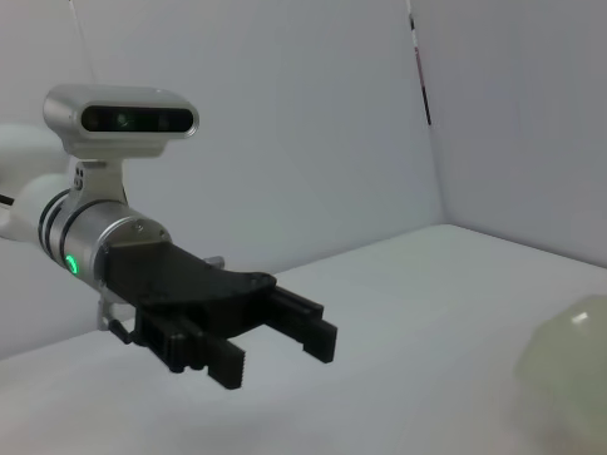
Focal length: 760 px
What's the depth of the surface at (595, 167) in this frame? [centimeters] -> 73.3cm
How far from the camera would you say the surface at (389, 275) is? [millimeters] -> 861mm
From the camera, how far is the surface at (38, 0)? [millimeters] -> 811mm
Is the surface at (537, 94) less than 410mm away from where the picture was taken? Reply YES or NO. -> NO
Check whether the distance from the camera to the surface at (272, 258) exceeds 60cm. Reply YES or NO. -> YES
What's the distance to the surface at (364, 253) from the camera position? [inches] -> 37.9in
